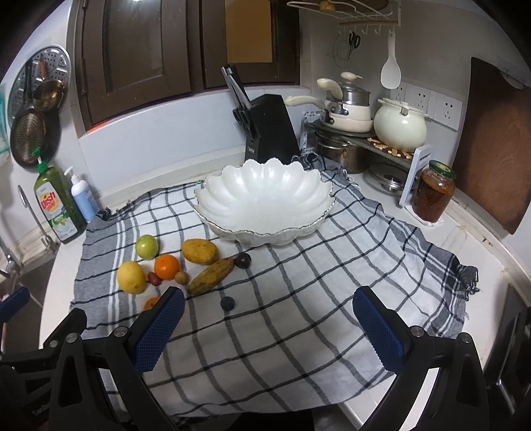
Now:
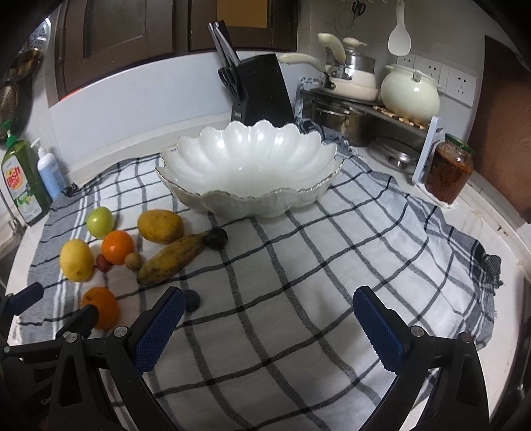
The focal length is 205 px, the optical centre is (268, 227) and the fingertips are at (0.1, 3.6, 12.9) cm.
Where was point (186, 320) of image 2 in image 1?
[226, 316]
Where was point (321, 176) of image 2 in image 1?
[319, 211]
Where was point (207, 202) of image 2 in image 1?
[237, 236]
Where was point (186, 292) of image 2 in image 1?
[225, 298]
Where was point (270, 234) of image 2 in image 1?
[281, 257]
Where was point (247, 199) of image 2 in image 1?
[265, 234]
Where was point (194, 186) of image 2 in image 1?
[222, 218]
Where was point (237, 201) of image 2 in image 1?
[258, 236]
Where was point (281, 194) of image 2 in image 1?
[288, 231]
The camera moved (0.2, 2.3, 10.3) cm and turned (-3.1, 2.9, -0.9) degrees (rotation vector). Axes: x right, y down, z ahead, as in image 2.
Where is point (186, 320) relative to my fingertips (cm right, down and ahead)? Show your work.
Match in image 1: (226, 316)
Lens distortion: too large to triangulate
Depth ≈ 17.4 cm
Right of the camera ≈ -8.0 cm
Down from the camera ≈ 9.0 cm
Offset = (right, down, depth) - fingertips = (-8.0, 9.0, 17.4) - (0.1, 3.6, 12.9) = (-8.1, 5.4, 4.5) cm
Between the fingers? no
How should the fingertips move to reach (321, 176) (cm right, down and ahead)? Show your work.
Match in image 1: (319, 211)
Lens distortion: small
With the camera's turn undone = (319, 211) rotated by (3.1, -2.9, 0.9) degrees = (309, 201)
Disparity in y = 201 - 176 = 25 px
Pixels from centre = 201 - 227 = -26 px
Depth = (focal length · move down - pixels from centre · move ahead) / disparity = (205 · 2.3 - (-26) · 10.3) / 25 = (471.5 - (-267.8)) / 25 = 739.3 / 25 = 29.6 cm
Right of the camera ≈ 8.0 cm
Down from the camera ≈ -7.7 cm
Offset = (right, down, depth) - fingertips = (8.0, -7.7, 29.6) - (0.1, 3.6, 12.9) = (7.9, -11.3, 16.7) cm
Between the fingers? no
